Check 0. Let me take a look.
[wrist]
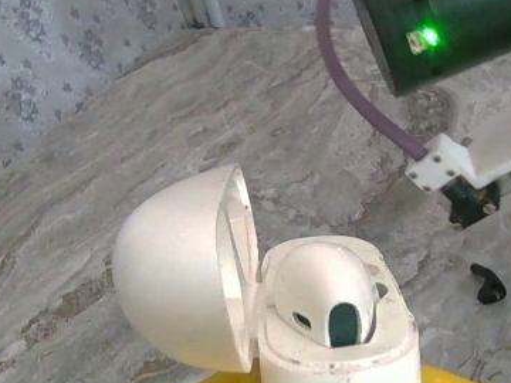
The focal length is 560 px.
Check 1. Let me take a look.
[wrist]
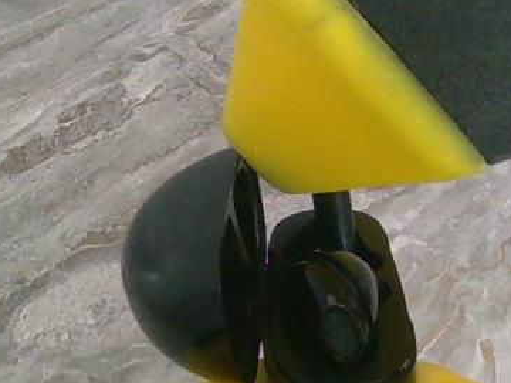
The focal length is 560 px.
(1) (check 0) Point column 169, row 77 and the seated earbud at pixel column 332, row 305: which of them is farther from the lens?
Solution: point column 169, row 77
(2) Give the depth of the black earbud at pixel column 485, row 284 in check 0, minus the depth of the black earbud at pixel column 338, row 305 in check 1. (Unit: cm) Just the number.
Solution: 23.6
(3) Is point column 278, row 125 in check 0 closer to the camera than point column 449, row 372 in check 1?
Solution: No
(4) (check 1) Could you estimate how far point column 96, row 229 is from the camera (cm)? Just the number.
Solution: 31.8
